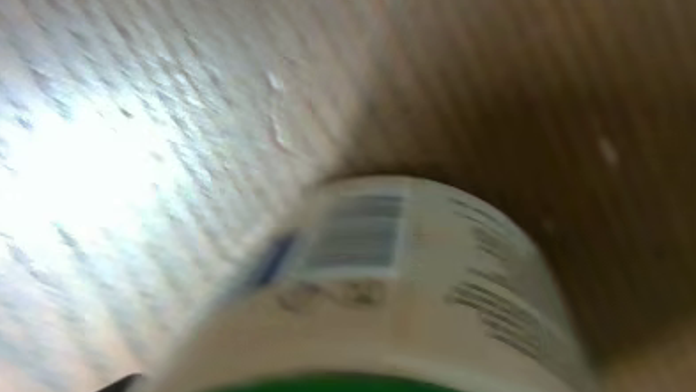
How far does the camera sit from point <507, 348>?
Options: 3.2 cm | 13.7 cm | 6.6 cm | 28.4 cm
6.6 cm

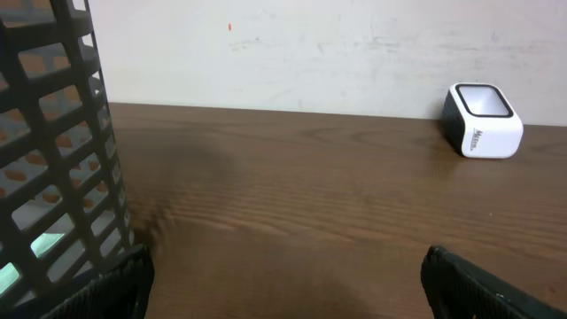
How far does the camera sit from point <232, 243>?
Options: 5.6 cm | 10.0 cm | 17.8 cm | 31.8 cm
31.8 cm

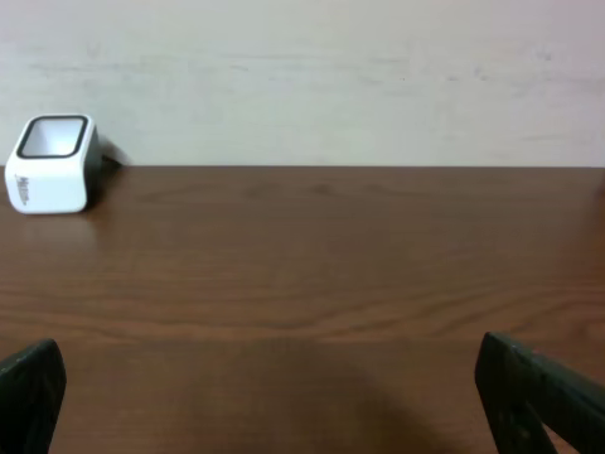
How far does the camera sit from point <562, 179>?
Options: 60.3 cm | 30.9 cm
60.3 cm

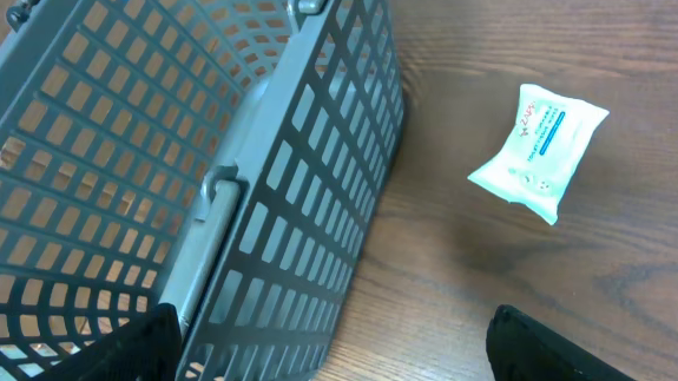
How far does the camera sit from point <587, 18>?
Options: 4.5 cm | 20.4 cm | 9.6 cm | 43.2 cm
43.2 cm

